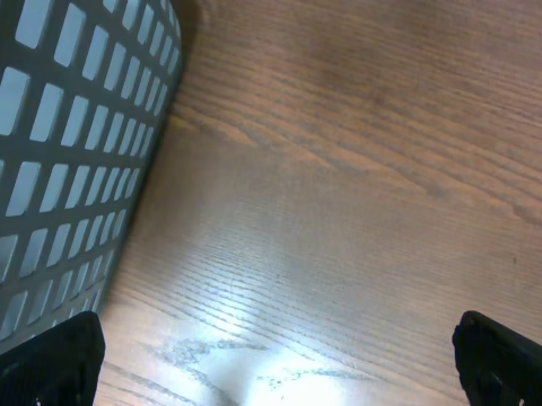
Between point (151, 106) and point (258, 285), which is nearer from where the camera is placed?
point (151, 106)

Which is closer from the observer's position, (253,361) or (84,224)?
(84,224)

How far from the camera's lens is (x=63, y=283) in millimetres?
244

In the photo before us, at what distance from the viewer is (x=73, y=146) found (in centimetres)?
19.8

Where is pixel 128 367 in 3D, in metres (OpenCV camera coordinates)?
(-0.144, 0.166, 0.369)

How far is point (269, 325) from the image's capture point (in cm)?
35.4

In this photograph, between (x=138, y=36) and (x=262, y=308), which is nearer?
(x=138, y=36)

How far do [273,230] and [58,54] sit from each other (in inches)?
9.09

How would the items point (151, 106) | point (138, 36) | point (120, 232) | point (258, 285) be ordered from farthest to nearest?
point (258, 285) → point (120, 232) → point (151, 106) → point (138, 36)

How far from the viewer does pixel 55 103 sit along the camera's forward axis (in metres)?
0.17

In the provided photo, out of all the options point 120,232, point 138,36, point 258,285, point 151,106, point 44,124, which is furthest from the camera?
point 258,285

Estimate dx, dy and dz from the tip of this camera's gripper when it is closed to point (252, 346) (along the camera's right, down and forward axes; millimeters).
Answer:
(-18, 106, 262)

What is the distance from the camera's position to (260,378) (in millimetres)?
357

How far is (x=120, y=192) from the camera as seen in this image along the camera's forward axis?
28.7cm

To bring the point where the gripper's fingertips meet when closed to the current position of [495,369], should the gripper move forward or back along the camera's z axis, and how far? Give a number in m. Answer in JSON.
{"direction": "back", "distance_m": 0.022}

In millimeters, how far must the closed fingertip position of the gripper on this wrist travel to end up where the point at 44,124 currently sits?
147

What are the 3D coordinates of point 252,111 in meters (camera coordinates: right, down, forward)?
(-0.018, -0.087, 0.349)

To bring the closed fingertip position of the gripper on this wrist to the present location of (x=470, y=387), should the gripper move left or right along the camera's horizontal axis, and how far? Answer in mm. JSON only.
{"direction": "right", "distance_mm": 46}

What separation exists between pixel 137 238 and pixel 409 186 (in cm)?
26.7

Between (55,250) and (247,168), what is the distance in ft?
0.59

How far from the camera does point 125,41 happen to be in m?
0.21

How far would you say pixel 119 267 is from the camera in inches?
14.44

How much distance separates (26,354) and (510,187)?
374mm

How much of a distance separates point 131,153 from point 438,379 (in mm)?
340

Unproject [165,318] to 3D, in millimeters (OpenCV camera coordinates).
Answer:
(-105, 115, 364)

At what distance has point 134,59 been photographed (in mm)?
232

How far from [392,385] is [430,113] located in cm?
25.9
